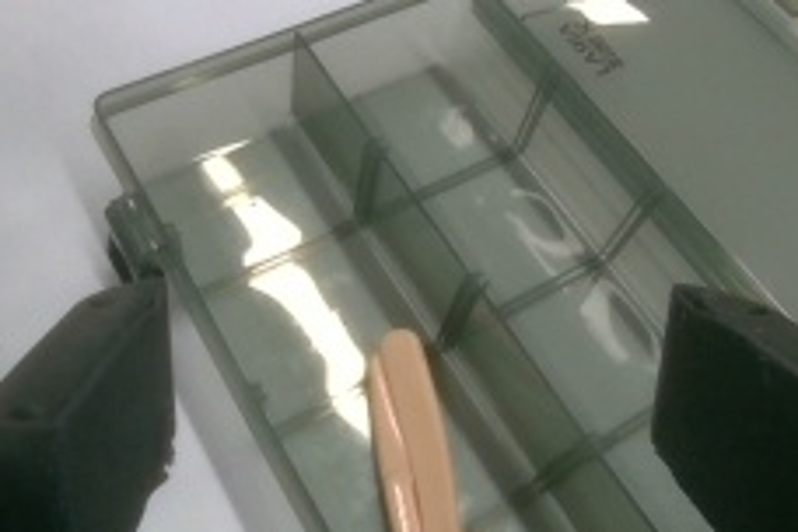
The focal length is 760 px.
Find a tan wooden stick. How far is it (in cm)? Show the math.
Pixel: (418, 484)
Endpoints: (383, 490), (452, 479)
Span in the image = sqrt((452 - 383)^2 + (490 - 479)^2) = 70 px
True span: about 1.8 cm
Distance from the camera = focal length * true span / span in the image = 760 * 1.8 / 70 = 19.5 cm
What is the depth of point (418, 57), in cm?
27.1
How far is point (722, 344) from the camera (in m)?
0.08
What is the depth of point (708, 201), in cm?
26.1
